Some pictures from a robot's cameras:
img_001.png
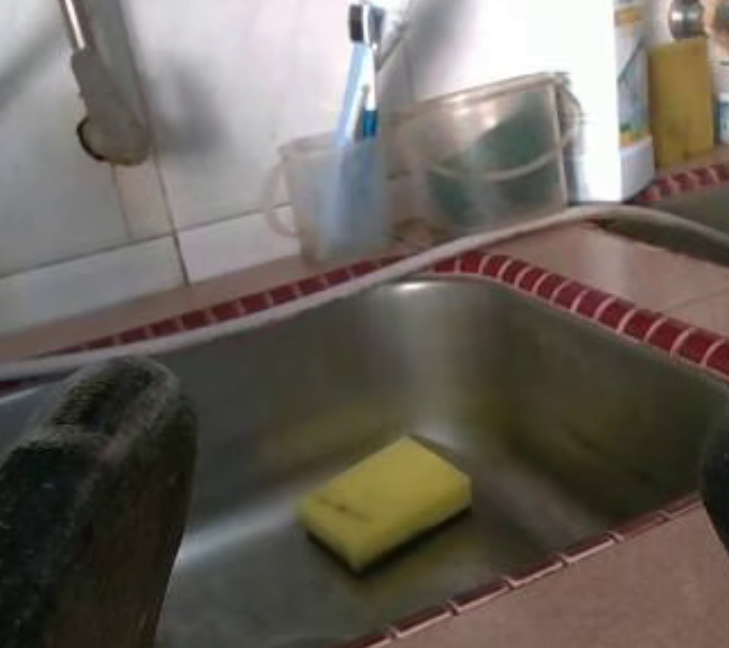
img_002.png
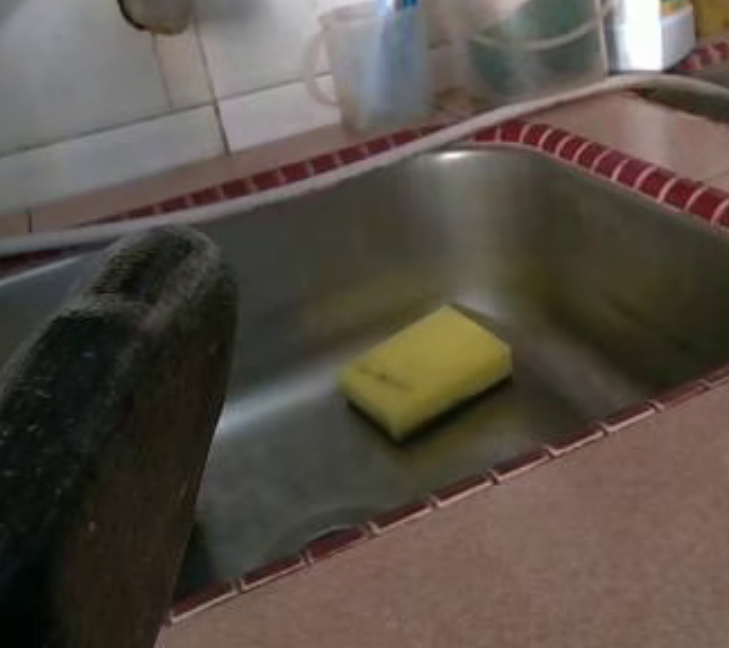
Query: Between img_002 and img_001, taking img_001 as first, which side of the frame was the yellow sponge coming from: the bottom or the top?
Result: The bottom.
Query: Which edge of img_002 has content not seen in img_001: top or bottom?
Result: Bottom.
